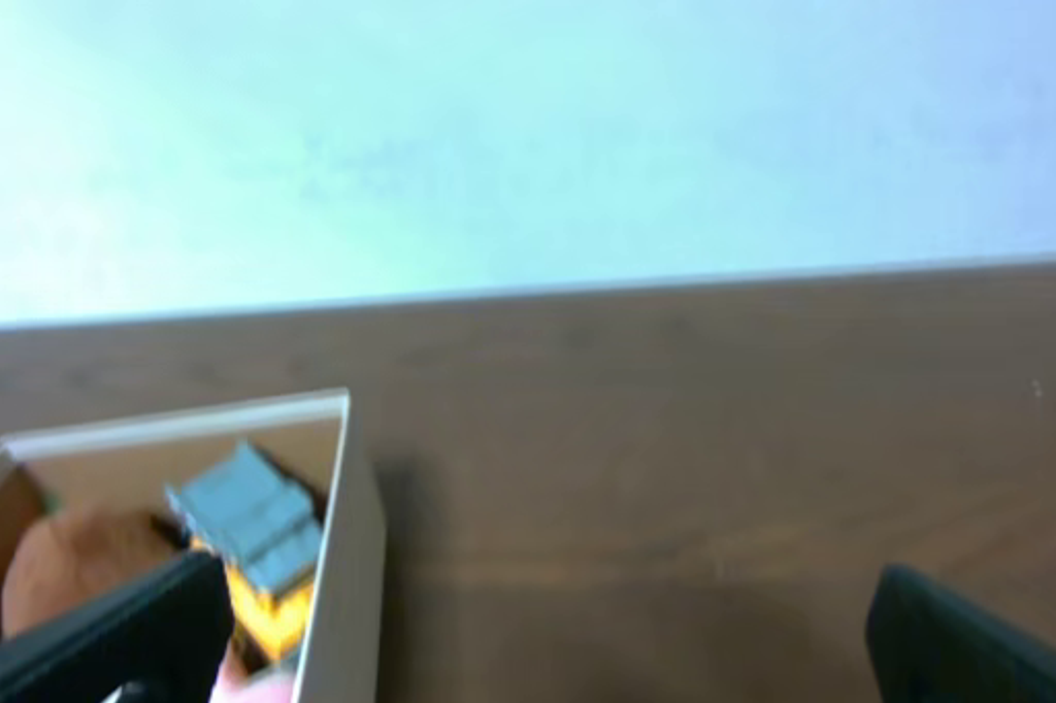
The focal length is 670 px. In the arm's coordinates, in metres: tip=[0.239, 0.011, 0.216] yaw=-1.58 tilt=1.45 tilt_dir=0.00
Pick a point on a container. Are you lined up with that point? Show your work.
Container: pixel (343, 557)
Spot straight below the gripper: below the image
Offset right in the image ≈ -0.103 m
Offset up in the image ≈ 0.145 m
Image right, in the arm's axes = (cos(yaw), sin(yaw)) = (cos(-1.58), sin(-1.58)) = (-0.009, -1.000)
Image up, in the arm's axes = (-sin(yaw), cos(yaw)) = (1.000, -0.009)
Move = offset right × image right + offset up × image up = -0.103 × (-0.009, -1.000) + 0.145 × (1.000, -0.009) = (0.146, 0.102) m
New position = tip + move = (0.239, 0.011) + (0.146, 0.102) = (0.385, 0.113) m
Length of the move = √(0.146² + 0.102²) = 0.178 m
Lined up (within 0.02 m)? 0.178 ≥ 0.02, so no
